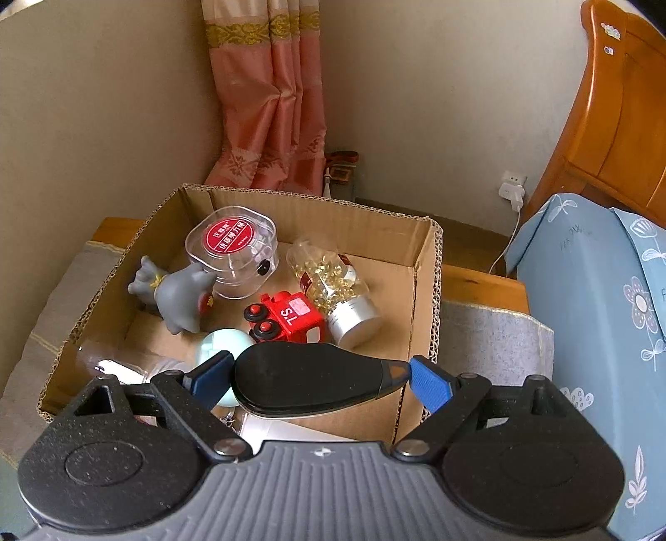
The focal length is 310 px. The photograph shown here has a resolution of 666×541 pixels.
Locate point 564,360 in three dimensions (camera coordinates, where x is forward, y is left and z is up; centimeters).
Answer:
(48.5, -50.3, -15.4)

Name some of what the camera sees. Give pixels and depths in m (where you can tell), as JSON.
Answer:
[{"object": "red toy truck", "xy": [287, 318], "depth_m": 0.222}, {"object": "wall plug", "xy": [514, 192], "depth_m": 0.843}, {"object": "red label", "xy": [233, 250], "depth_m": 0.250}, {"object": "open cardboard box", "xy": [425, 266]}]

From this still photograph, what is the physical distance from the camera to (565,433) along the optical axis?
0.162 ft

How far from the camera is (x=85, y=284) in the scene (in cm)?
29.1

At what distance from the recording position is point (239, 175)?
641 mm

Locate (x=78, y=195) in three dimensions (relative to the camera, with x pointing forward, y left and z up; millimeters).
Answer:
(353, 372, 138)

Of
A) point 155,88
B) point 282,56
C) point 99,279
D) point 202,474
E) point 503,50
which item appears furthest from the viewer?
point 503,50

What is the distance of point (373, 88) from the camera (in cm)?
76.3

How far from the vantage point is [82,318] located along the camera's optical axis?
0.19 metres

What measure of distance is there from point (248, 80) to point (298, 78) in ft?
0.35

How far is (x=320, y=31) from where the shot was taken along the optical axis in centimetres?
64.8

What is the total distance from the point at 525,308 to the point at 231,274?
298mm

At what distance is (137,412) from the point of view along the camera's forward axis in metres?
0.08

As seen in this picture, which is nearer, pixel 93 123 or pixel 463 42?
pixel 93 123

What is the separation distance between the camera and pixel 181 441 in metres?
0.06

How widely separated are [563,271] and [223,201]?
2.330ft

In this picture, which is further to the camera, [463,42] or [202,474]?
[463,42]

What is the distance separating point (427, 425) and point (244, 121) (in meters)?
0.72
